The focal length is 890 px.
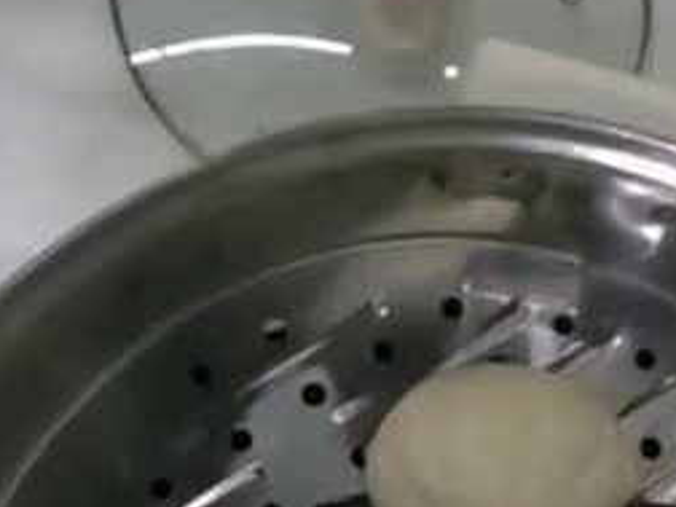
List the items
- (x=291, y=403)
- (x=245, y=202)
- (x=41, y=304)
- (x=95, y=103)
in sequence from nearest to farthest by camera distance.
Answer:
(x=41, y=304) → (x=245, y=202) → (x=291, y=403) → (x=95, y=103)

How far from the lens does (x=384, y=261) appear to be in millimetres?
266

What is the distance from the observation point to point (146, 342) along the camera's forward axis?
0.247 m

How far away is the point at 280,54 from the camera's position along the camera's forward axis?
0.470m

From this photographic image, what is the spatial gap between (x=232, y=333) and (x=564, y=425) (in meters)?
0.098

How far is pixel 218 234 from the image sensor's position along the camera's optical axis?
0.753 feet

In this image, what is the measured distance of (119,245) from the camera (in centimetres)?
21.0

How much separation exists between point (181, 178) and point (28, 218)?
0.250 metres

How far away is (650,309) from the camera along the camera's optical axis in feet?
0.845

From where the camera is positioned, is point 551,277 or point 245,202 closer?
point 245,202

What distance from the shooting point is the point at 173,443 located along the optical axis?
0.257m

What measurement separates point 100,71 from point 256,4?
0.282ft

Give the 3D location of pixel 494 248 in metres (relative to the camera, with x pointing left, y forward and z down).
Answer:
(-0.048, 0.265, -0.002)

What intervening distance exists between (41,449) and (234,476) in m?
0.053

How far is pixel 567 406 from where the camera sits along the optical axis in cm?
22.6

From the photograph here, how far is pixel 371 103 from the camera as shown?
45.9cm

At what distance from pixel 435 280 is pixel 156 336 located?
8.2 centimetres

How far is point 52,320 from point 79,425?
0.045 m

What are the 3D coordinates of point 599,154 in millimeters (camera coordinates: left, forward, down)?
(-67, 222, -25)

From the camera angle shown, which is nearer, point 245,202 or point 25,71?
point 245,202

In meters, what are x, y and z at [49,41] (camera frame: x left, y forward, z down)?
(0.141, 0.475, -0.105)

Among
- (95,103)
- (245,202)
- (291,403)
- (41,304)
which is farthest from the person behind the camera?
(95,103)

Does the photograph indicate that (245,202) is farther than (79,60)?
No
